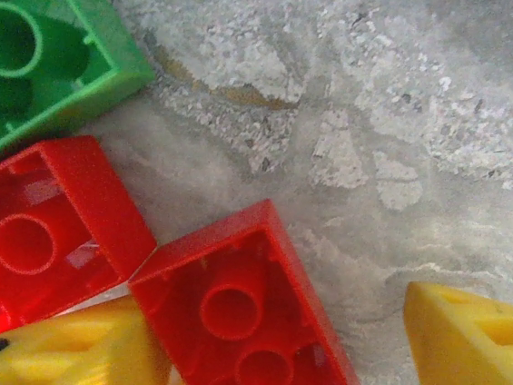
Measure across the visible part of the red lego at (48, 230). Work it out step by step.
Physical size: about 3.2 cm
Endpoints: (13, 156), (82, 300)
Size in the image = sqrt((82 - 13)^2 + (300 - 156)^2) = 160 px
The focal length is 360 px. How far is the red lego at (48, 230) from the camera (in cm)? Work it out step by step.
Distance from the camera = focal length * physical size / size in the image = 360 * 3.2 / 160 = 7.2 cm
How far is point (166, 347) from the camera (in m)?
0.07
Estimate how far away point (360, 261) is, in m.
0.10
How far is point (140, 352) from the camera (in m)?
0.07
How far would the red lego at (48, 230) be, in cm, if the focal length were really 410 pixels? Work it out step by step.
Distance from the camera = focal length * physical size / size in the image = 410 * 3.2 / 160 = 8.2 cm
